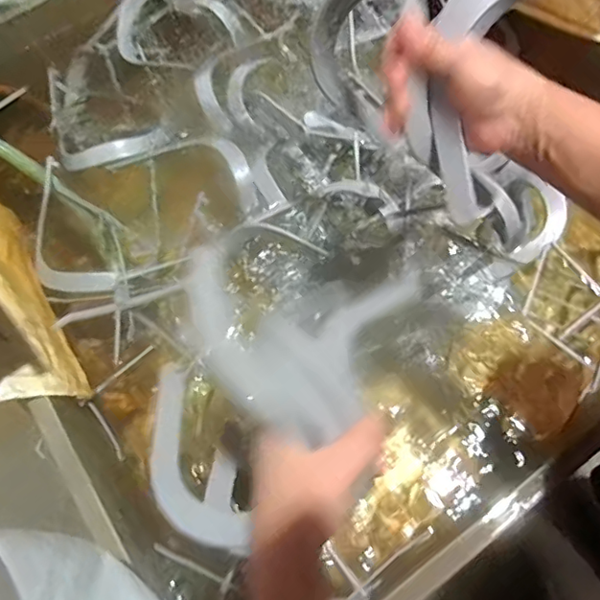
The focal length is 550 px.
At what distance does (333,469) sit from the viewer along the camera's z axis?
1.083ft

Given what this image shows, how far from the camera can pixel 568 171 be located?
36.4cm

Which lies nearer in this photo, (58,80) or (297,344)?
(297,344)

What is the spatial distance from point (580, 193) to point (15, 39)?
840 mm

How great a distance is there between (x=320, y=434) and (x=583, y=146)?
0.250 m

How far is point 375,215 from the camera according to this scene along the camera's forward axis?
26.69 inches

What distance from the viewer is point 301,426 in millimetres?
337

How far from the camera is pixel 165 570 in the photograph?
21.91 inches

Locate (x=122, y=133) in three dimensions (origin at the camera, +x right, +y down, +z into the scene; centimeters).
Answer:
(-25.4, -23.8, 79.4)

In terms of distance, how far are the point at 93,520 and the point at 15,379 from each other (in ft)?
0.538

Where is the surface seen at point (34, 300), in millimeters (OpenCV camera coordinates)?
(-319, 0, 674)

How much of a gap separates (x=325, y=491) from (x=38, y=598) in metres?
0.175

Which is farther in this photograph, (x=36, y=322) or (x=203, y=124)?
(x=203, y=124)

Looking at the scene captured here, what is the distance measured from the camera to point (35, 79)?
87.0 cm

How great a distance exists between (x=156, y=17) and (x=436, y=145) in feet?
2.036

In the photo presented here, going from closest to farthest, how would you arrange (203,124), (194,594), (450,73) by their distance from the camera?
(450,73) < (194,594) < (203,124)

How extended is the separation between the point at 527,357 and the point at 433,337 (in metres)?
0.109

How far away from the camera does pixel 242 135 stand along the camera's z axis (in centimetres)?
76.1

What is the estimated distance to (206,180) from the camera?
856 millimetres

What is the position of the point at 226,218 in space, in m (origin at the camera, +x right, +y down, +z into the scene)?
(-0.111, -0.125, 0.839)

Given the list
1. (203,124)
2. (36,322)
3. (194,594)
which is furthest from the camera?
(203,124)

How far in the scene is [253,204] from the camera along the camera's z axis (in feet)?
2.358

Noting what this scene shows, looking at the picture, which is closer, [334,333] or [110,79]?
[334,333]
